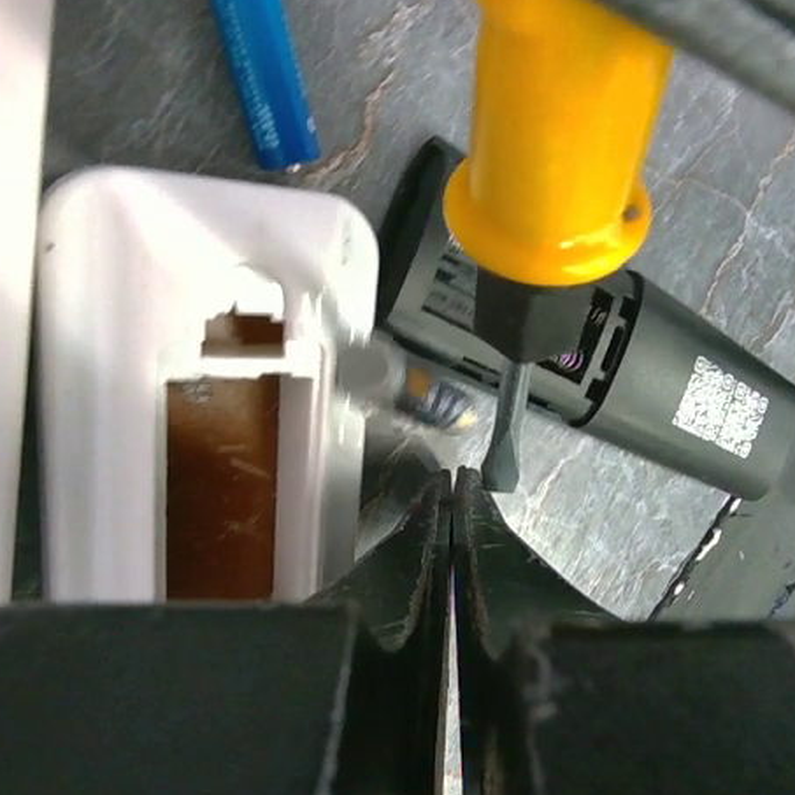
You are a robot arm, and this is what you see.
[INFO] tool tip to the blue battery (cm): 8
